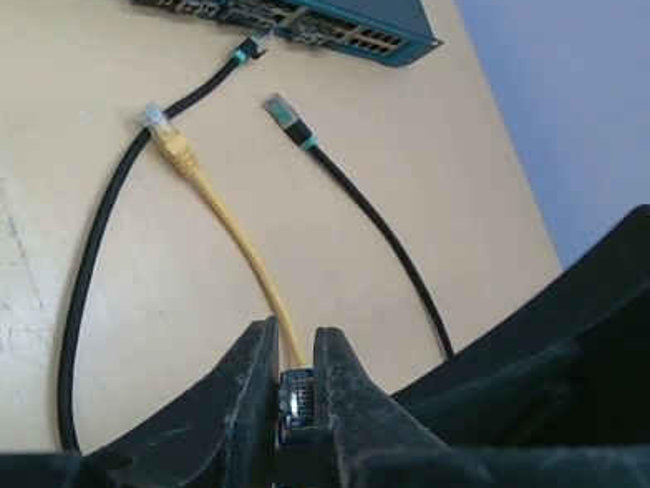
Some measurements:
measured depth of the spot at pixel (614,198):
72.0 cm
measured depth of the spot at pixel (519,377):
15.9 cm
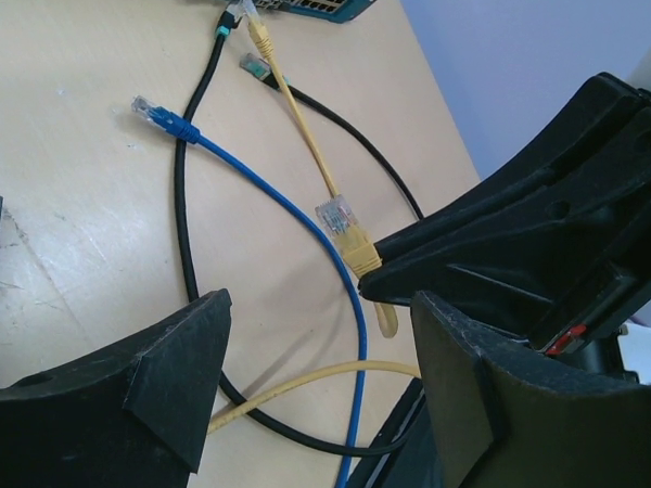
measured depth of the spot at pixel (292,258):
33.1 cm
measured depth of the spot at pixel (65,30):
25.2 cm
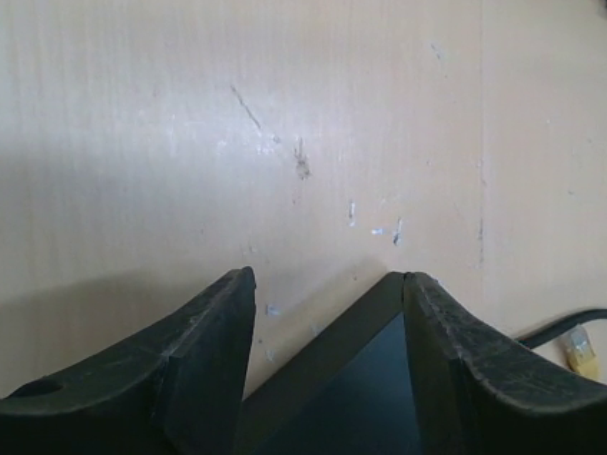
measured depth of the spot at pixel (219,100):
18.0 cm
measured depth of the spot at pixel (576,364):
30.4 cm
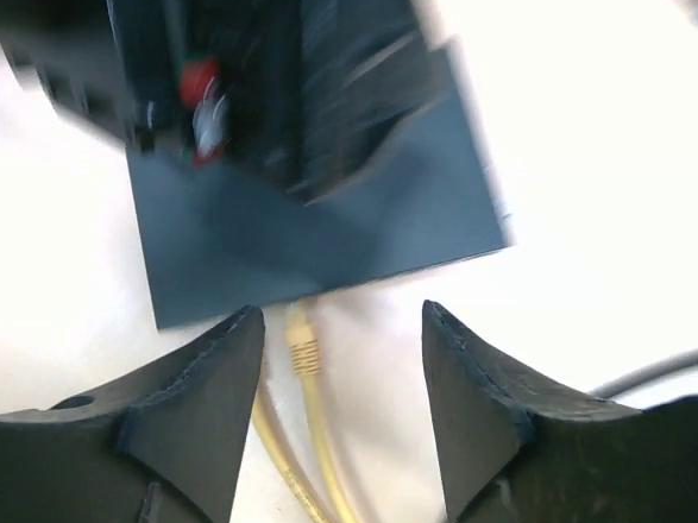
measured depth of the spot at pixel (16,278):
23.0 cm
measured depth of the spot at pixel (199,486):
9.0 cm
